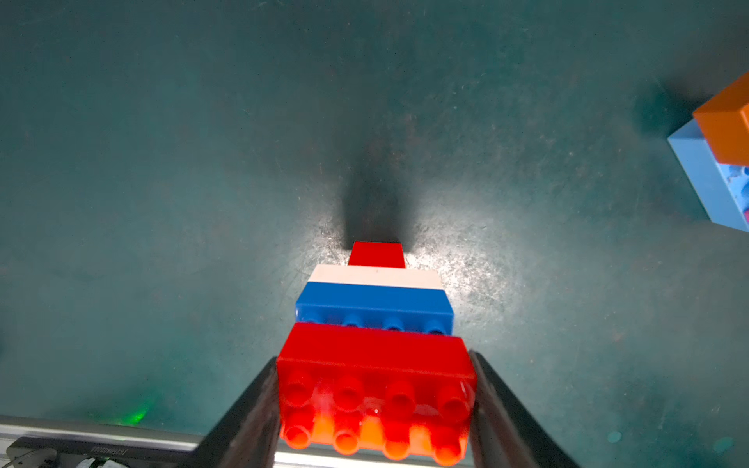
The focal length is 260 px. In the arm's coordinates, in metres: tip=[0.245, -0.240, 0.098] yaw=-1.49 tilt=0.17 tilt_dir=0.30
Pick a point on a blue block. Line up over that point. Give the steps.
Blue block: at (407, 309)
Going straight down, the gripper lands at: (372, 376)
Offset right in the image ≈ 0.013 m
Offset up in the image ≈ 0.020 m
Image right, in the arm's axes = (cos(yaw), sin(yaw)) = (cos(-1.49), sin(-1.49)) = (0.081, -0.997)
Image up, in the arm's axes = (-sin(yaw), cos(yaw)) = (0.997, 0.081)
Move = offset right × image right + offset up × image up = 0.013 × (0.081, -0.997) + 0.020 × (0.997, 0.081) = (0.021, -0.011) m
Goal = tip + move = (0.245, -0.240) + (0.021, -0.011) = (0.266, -0.251) m
Length of the move = √(0.021² + (-0.011)²) = 0.024 m
Lined up before moving (within 0.02 m)? 0.024 ≥ 0.02, so no
